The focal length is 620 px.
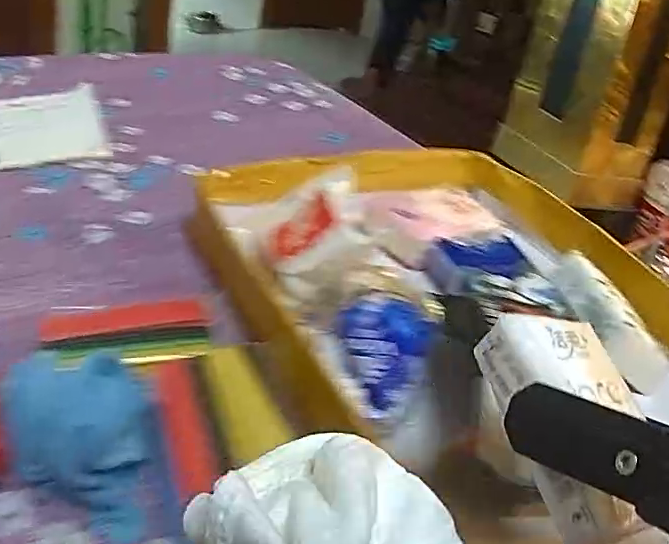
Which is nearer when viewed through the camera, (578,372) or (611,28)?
(578,372)

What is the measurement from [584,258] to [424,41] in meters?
3.385

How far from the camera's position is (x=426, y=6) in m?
3.090

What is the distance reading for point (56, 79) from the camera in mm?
625

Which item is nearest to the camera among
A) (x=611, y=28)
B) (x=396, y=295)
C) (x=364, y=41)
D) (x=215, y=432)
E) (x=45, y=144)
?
(x=215, y=432)

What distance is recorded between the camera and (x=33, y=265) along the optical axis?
0.324 metres

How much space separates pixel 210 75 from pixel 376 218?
0.415m

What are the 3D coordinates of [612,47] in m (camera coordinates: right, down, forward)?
(0.947, -0.823, 1.889)

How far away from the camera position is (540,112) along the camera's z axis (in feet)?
7.237

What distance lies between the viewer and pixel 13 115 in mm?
524

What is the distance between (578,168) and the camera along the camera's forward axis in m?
2.103

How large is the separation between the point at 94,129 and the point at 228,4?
4.614 m

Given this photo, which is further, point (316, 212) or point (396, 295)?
point (316, 212)

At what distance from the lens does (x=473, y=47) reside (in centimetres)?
346.1

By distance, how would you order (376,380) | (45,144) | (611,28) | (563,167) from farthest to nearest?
1. (563,167)
2. (611,28)
3. (45,144)
4. (376,380)

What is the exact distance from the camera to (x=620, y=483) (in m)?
0.118

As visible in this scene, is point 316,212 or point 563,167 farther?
point 563,167

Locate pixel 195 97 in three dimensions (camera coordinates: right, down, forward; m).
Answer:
(-0.143, -0.191, 0.629)

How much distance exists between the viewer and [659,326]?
0.342 metres

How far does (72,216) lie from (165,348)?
6.64 inches

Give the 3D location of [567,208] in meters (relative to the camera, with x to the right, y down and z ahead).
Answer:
(0.159, -0.049, 0.402)

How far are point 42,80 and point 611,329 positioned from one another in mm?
619
